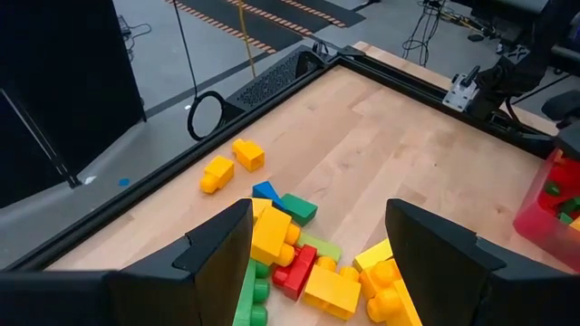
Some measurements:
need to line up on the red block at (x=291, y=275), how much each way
Left by 0.012 m, down by 0.195 m

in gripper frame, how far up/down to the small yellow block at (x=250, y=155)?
Down by 0.094 m

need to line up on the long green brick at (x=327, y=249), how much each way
Right by 0.038 m, down by 0.193 m

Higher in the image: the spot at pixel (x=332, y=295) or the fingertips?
The fingertips

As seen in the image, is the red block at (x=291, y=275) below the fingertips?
Yes

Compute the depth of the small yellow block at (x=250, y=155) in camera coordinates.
0.489 m

